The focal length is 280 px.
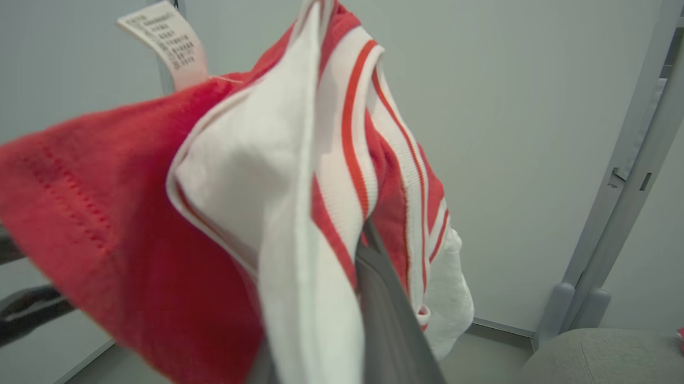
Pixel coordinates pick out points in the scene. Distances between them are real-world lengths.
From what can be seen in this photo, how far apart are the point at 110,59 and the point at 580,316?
3.837 feet

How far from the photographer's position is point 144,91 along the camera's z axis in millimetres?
621

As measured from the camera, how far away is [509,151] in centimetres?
57.1

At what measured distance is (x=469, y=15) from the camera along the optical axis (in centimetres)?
51.2

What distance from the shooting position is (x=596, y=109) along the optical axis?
499 mm

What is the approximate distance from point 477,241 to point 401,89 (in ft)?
1.275

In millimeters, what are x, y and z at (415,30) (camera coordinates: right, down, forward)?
(142, -312, 547)

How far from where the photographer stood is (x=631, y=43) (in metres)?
0.451

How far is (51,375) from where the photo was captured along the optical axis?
0.477 meters

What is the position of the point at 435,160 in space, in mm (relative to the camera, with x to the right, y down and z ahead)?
(209, -71, 623)

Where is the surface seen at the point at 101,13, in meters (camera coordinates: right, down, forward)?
(-0.470, -0.351, 0.517)

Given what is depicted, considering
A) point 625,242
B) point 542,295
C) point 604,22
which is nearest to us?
point 604,22

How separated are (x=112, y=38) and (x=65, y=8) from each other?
8.7 cm

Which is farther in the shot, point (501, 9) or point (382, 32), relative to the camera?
point (382, 32)

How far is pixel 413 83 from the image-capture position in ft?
1.929

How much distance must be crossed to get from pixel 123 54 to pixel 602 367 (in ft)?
3.163

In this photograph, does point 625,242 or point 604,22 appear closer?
point 604,22

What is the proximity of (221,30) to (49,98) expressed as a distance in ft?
1.251

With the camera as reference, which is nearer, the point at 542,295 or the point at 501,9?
the point at 501,9

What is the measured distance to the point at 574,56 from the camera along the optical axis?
48.5cm

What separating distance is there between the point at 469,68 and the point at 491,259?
1.397 feet

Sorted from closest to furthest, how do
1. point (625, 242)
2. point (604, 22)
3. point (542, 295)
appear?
point (604, 22) → point (625, 242) → point (542, 295)

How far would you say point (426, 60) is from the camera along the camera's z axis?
563 millimetres
